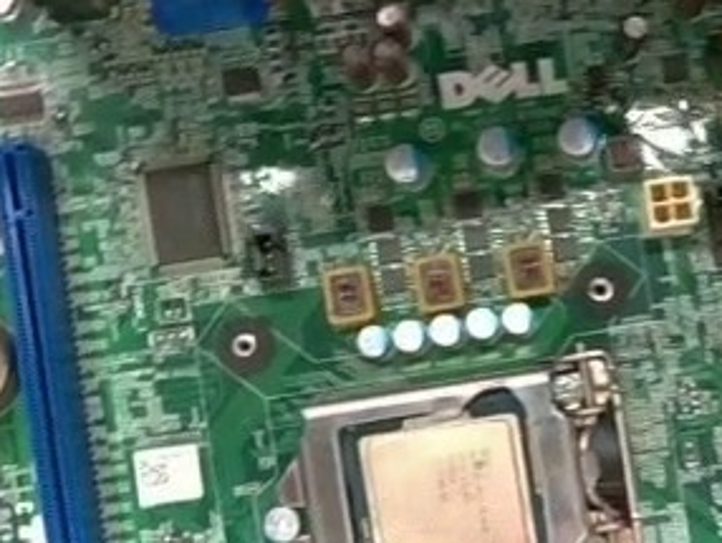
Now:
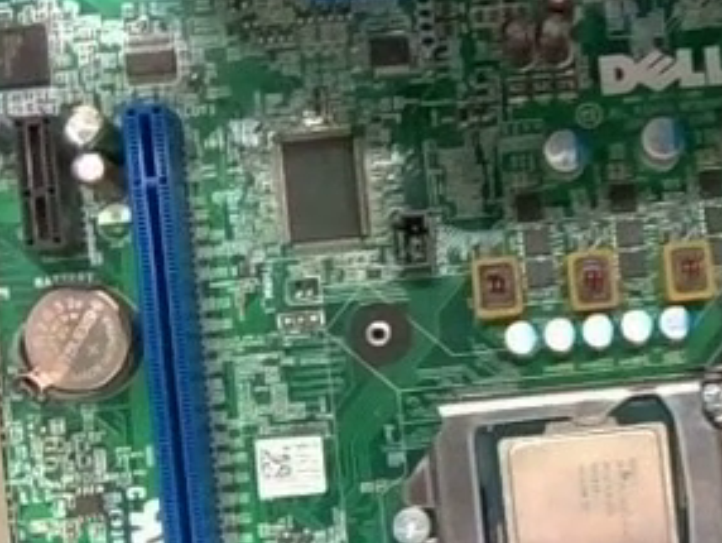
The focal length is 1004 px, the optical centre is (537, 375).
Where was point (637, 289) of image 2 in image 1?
[486, 289]
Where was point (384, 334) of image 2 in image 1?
[250, 345]
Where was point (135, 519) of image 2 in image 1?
[24, 532]
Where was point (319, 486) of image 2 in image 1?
[196, 491]
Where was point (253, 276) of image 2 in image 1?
[125, 298]
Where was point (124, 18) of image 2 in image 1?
out of view
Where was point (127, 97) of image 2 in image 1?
out of view
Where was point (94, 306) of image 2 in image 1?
out of view
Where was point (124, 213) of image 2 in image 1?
out of view
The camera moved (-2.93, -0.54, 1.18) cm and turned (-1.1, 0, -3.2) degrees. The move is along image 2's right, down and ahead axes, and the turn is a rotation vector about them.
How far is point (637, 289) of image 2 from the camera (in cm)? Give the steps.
Same point in image 1: (486, 289)
Lens distortion: small
Corrected for the turn = (486, 289) rotated by (1.1, 0, 3.2) degrees = (491, 267)
Disparity in x = 491 - 637 = -146 px
Pixels from centre = 491 - 537 = -46 px
Depth = (focal length * move right - pixels from centre * move ahead) / disparity = (1004 * (-2.93) - (-46) * 1.18) / (-146) = (-2941.72 - (-54.28)) / (-146) = -2887.44 / (-146) = 19.8 cm
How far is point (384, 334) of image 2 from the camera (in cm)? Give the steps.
Same point in image 1: (250, 345)
Lens distortion: small
Corrected for the turn = (250, 345) rotated by (1.1, 0, 3.2) degrees = (252, 310)
Disparity in x = 252 - 384 = -132 px
Pixels from centre = 252 - 537 = -285 px
Depth = (focal length * move right - pixels from centre * move ahead) / disparity = (1004 * (-2.93) - (-285) * 1.18) / (-132) = (-2941.72 - (-336.3)) / (-132) = -2605.42 / (-132) = 19.7 cm
